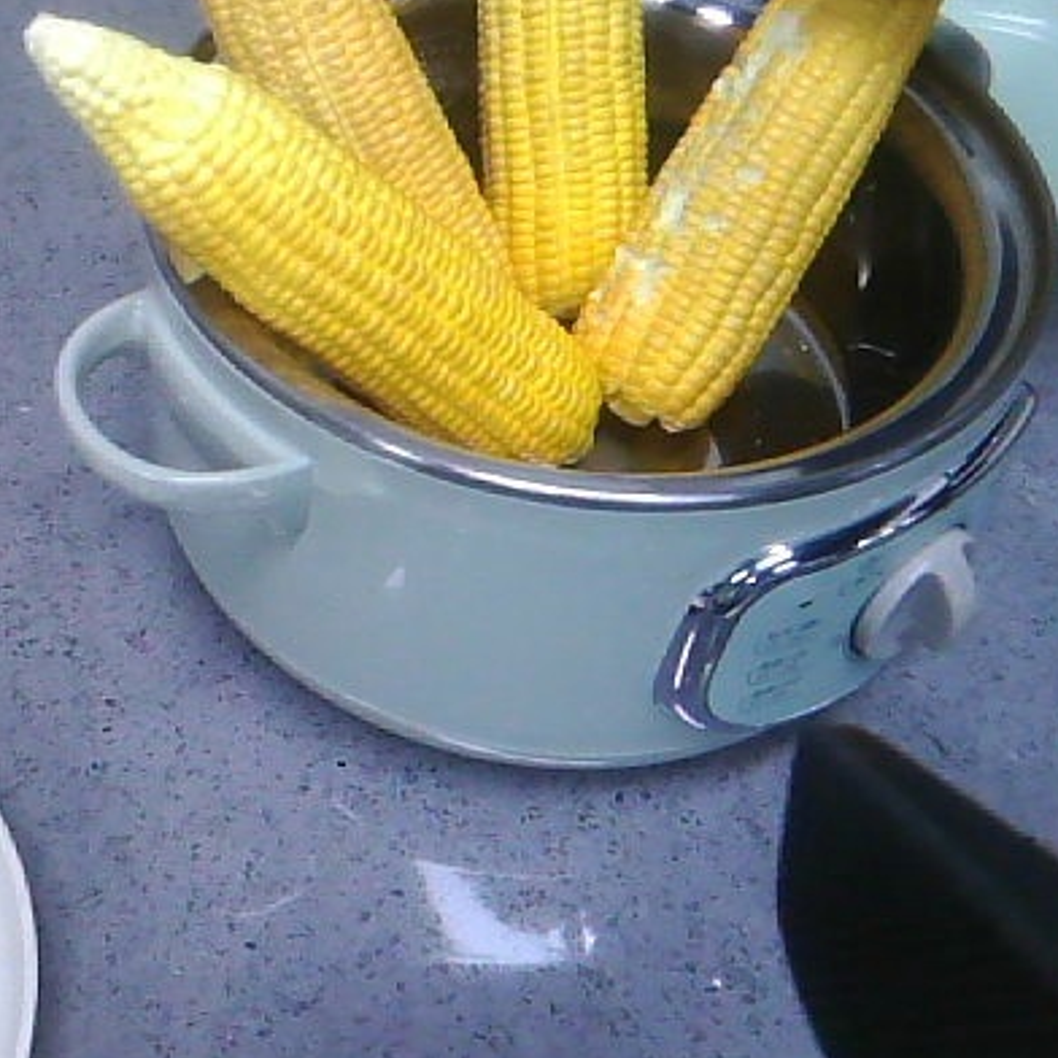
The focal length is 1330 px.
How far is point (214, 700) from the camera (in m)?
0.407
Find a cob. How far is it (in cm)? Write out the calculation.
Location: (311, 238)
Edge pixels: (252, 312), (362, 165)
Apparent size = sqrt((362 - 252)^2 + (312 - 165)^2) = 184 px
Real size: about 4.4 cm
Depth = focal length * real size / apparent size = 1330 * 4.4 / 184 = 31.8 cm
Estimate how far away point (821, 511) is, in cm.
29.8
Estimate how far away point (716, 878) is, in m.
0.378
